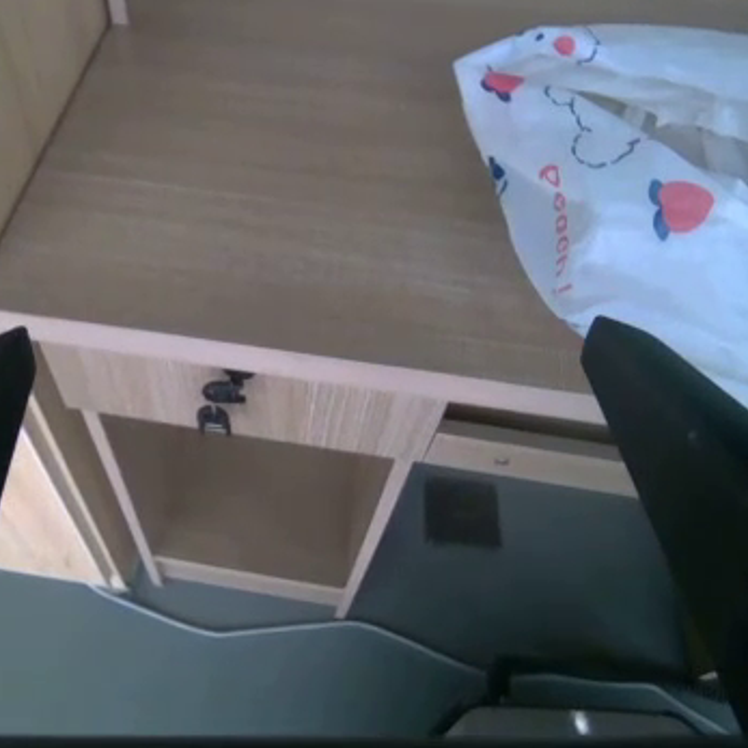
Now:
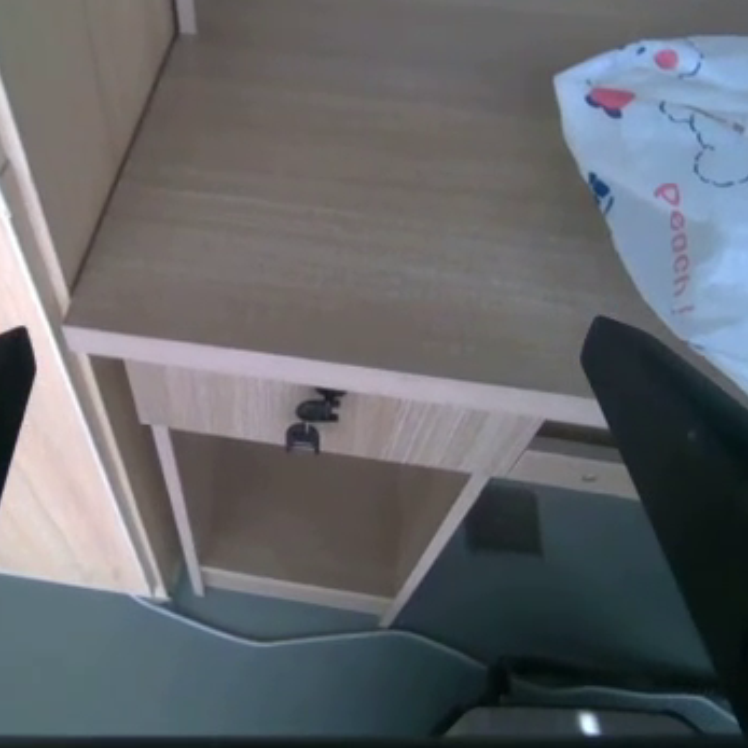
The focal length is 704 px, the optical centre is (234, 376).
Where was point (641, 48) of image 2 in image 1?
[539, 35]
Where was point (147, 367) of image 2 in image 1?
[61, 349]
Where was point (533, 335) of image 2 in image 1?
[432, 316]
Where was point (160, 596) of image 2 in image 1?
[117, 585]
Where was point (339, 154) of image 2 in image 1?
[258, 141]
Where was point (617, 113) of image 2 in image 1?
[507, 96]
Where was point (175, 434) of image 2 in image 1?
[105, 418]
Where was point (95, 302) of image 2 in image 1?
[6, 284]
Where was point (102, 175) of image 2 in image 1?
[17, 160]
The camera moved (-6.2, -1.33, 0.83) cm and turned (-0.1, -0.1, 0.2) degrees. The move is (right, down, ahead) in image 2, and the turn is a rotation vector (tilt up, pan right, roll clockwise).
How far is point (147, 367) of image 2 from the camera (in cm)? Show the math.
Match in image 1: (61, 349)
Lens distortion: small
Corrected for the turn = (61, 349) rotated by (0.1, 0.1, -0.2) degrees = (62, 348)
Disparity in x = 62 - 147 = -85 px
Pixels from centre = 62 - 234 = -172 px
Depth = (focal length * move right - pixels from centre * move ahead) / disparity = (704 * (-6.2) - (-172) * 0.83) / (-85) = (-4364.8 - (-142.76)) / (-85) = -4222.04 / (-85) = 49.7 cm
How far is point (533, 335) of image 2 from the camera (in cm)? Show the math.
Match in image 1: (432, 316)
Lens distortion: small
Corrected for the turn = (432, 316) rotated by (0.1, 0.1, -0.2) degrees = (433, 314)
Disparity in x = 433 - 533 = -100 px
Pixels from centre = 433 - 234 = 199 px
Depth = (focal length * move right - pixels from centre * move ahead) / disparity = (704 * (-6.2) - 199 * 0.83) / (-100) = (-4364.8 - 165.17) / (-100) = -4529.97 / (-100) = 45.3 cm
